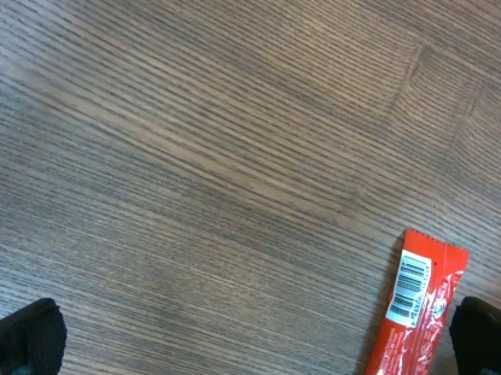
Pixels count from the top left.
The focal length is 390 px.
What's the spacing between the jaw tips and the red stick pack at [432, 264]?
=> 11.9 cm.
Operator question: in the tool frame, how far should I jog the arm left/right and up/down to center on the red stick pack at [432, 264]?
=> Right: 8.1 cm, then down: 4.3 cm.
